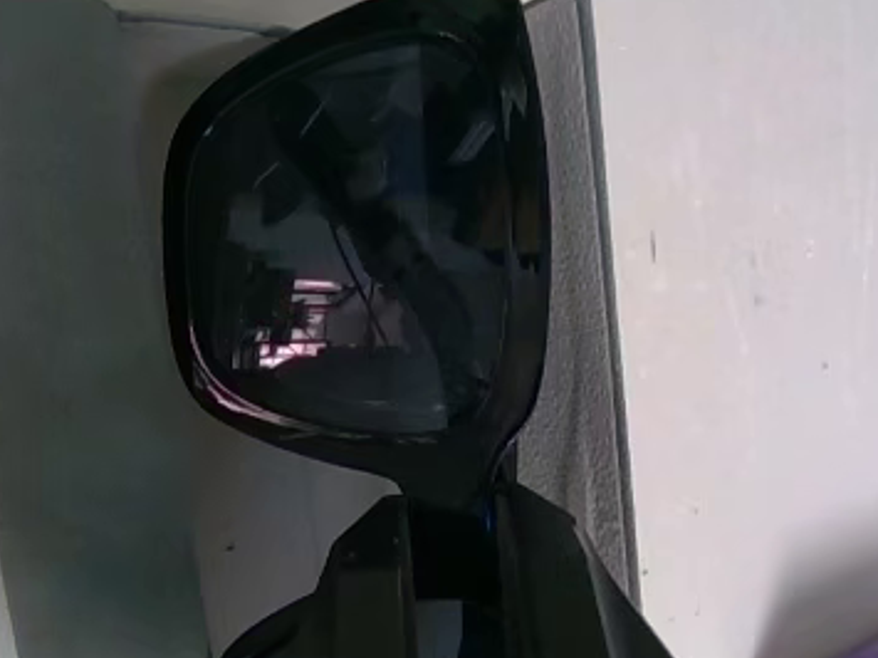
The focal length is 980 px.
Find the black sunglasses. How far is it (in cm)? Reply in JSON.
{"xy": [352, 253], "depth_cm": 12.0}
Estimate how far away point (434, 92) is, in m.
0.115
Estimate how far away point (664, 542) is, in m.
0.237
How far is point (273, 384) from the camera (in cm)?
12.4
